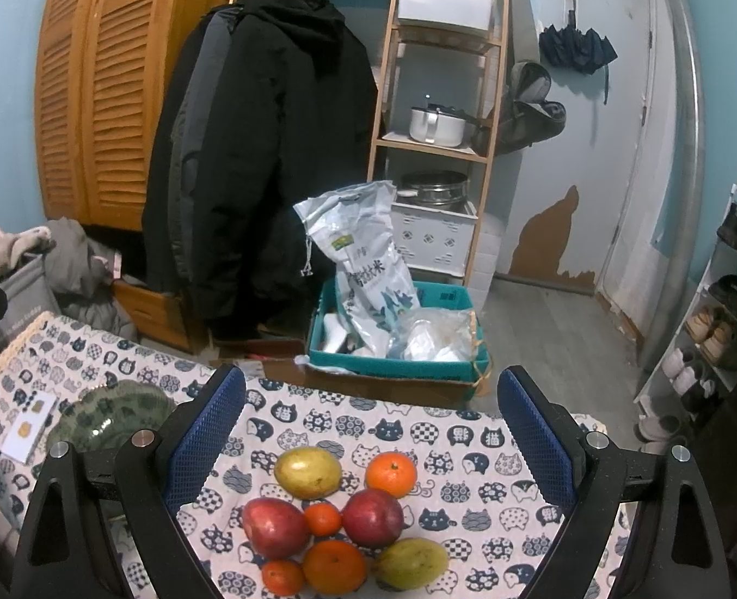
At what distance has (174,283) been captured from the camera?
0.74 m

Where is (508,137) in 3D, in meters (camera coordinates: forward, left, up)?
(0.745, -0.363, 0.416)

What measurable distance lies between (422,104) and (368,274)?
635mm

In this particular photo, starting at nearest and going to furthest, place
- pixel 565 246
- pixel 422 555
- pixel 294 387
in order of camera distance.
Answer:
1. pixel 422 555
2. pixel 294 387
3. pixel 565 246

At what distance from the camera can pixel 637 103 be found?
106.4 centimetres

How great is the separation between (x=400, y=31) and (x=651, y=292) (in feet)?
5.22

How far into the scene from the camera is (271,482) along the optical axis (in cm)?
36.9

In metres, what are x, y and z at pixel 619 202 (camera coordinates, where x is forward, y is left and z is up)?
(1.368, -1.341, 0.492)

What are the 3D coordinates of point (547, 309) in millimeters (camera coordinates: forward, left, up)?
(1506, -891, -61)

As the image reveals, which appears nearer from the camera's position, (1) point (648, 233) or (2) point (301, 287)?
(2) point (301, 287)

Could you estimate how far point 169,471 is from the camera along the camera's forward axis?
64 millimetres

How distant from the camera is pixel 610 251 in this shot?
1511 millimetres

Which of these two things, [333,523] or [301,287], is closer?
[333,523]

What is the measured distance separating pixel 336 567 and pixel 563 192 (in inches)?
67.88

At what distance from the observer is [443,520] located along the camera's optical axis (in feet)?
1.15

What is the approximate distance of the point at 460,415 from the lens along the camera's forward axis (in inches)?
18.51

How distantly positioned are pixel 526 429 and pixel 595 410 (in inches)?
47.53

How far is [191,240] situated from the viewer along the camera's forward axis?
25.51 inches

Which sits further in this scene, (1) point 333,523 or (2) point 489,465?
(2) point 489,465

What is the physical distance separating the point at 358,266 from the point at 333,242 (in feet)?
0.23

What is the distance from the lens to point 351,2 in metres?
0.77

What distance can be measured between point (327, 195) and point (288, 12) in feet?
1.42

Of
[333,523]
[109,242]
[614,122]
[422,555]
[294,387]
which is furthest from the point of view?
[614,122]
